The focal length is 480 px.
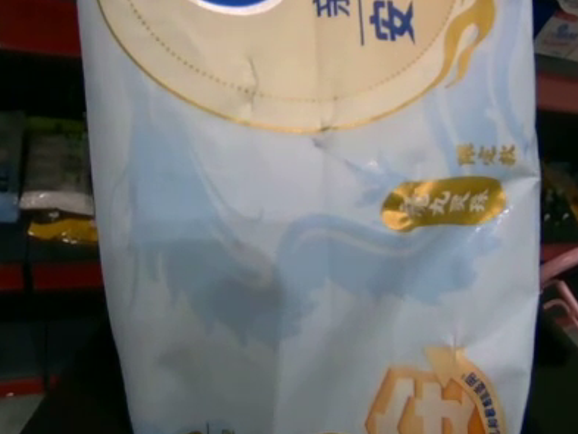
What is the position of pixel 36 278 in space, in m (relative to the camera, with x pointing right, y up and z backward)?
(-0.368, -0.091, -0.674)

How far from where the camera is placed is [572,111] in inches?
23.45

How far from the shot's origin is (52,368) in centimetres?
95.6

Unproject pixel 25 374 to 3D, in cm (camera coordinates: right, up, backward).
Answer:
(-54.0, -32.3, -94.1)

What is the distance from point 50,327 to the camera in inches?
39.28

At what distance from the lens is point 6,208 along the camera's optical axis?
656 millimetres

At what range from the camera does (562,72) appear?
576 millimetres

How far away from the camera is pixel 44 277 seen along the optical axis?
0.676 meters

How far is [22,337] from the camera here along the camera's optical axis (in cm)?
97.1

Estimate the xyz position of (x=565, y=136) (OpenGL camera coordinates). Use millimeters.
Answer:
(645, 188, -1150)

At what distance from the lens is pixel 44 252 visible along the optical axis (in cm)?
67.1

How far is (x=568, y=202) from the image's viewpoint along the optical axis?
44.71 inches
